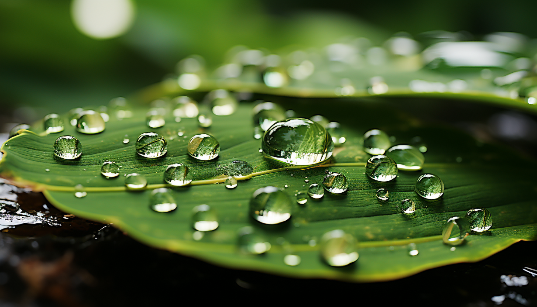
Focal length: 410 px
Q1. Let me know the depth of the tiny water droplet near column 270, row 205.
1. 0.05 meters 2. 0.09 meters 3. 0.26 meters 4. 0.15 meters
A1. 1

Q2. Give me the range from the camera to the rounded water bead near column 297, row 143.
1. 0.09 meters 2. 0.15 meters 3. 0.04 meters 4. 0.06 meters
A2. 4

Q3. How far are the tiny water droplet near column 270, row 205 and pixel column 460, row 225 from each other?
1. 0.05 meters 2. 0.09 meters 3. 0.03 meters 4. 0.18 meters
A3. 3

Q4. How far does the camera sit from pixel column 429, row 227?
1. 0.03 meters 2. 0.05 meters
A4. 2

